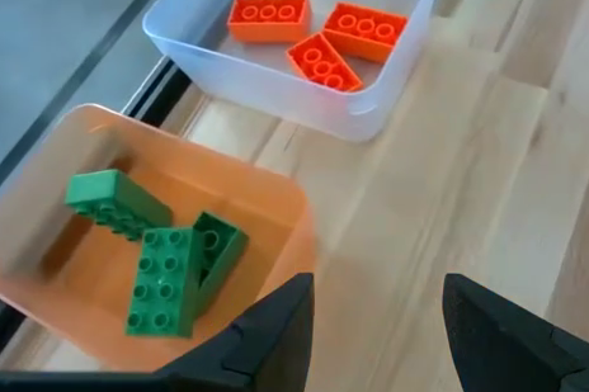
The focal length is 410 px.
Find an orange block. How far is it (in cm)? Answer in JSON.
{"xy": [271, 20], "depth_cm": 33.3}
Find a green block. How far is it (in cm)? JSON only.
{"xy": [107, 198], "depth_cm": 23.9}
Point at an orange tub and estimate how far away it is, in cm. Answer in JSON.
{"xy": [50, 261], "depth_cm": 29.0}
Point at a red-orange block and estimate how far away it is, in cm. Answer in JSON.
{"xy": [363, 29], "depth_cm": 31.9}
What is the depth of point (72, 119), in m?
0.269
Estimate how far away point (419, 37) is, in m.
0.299
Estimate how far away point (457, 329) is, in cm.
9.5
